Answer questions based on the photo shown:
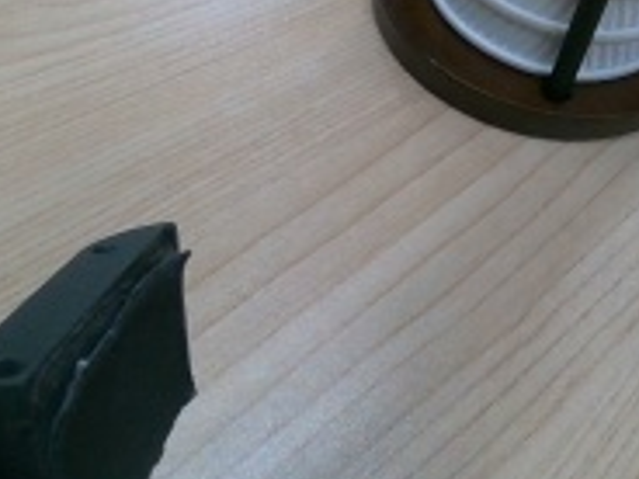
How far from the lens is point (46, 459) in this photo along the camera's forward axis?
0.067m

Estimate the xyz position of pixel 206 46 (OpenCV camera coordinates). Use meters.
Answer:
(-0.032, -0.055, 0.218)

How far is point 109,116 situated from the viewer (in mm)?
203

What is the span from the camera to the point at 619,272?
18.4 cm

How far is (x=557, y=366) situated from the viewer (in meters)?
0.170

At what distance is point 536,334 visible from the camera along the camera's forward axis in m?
0.174

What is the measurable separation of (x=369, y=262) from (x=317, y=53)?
70mm

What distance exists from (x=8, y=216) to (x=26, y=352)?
126 mm

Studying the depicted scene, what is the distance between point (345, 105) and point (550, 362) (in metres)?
0.089

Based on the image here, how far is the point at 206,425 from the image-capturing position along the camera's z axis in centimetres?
16.0

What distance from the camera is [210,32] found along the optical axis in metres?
0.221

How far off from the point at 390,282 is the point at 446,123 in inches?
2.12

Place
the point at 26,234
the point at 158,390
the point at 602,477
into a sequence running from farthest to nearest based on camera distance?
the point at 26,234, the point at 602,477, the point at 158,390

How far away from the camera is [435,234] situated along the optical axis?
18.8 cm

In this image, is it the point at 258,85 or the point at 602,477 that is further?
the point at 258,85

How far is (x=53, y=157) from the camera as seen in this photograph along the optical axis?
0.195 metres

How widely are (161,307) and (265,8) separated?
15.7cm

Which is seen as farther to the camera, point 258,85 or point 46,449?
point 258,85

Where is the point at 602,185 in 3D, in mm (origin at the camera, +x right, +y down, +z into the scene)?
(77, -15, 198)

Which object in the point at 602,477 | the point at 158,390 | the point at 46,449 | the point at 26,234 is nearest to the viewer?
the point at 46,449

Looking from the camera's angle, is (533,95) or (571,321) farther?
(533,95)

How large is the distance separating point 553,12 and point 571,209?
0.167 feet

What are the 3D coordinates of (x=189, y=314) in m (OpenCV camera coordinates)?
(-0.029, 0.017, 0.174)
